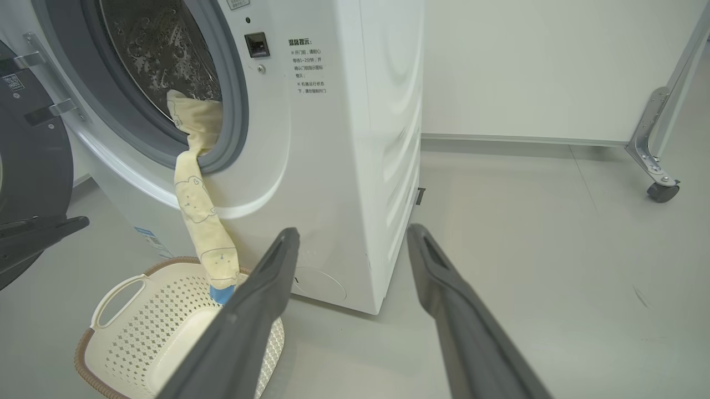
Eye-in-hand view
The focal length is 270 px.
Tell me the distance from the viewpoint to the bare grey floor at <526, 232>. 64.3 centimeters
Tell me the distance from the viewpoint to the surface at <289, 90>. 26.4 centimeters
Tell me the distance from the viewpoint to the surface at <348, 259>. 41.4 centimeters
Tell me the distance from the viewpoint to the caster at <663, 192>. 64.6 centimeters
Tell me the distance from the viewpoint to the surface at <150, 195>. 49.7 centimeters
